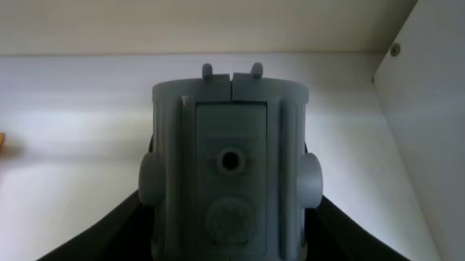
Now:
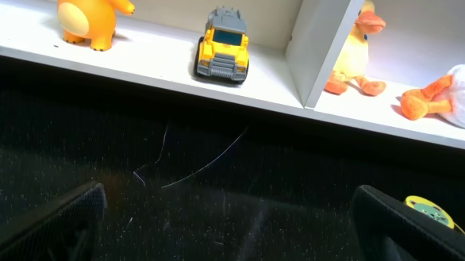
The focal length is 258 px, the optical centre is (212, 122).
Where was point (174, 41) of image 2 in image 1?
[116, 115]
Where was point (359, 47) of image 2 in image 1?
out of view
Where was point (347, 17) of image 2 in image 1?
out of view
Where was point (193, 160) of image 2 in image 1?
out of view
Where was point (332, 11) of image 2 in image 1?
out of view
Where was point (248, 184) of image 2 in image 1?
out of view
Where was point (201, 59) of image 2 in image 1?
out of view
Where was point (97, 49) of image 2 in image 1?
out of view
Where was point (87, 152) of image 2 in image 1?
out of view
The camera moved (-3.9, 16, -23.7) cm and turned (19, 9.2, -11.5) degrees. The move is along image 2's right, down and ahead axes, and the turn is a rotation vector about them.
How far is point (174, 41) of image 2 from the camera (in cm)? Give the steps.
In image 1: (116, 115)
Lens distortion: small
With the camera's turn undone = (116, 115) rotated by (-19, -9.2, 11.5) degrees = (55, 179)
Parallax in y = 179 - 41 = 138 px
Pixels from centre = 179 - 122 = 57 px
Depth = (focal length * move down - pixels from centre * move ahead) / parallax = (258 * 16 - 57 * (-23.7)) / 138 = (4128 - (-1350.9)) / 138 = 5478.9 / 138 = 39.7 cm
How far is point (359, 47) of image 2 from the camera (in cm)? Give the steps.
In image 1: out of view, so can't triangulate
Estimated depth ~ 34.6 cm
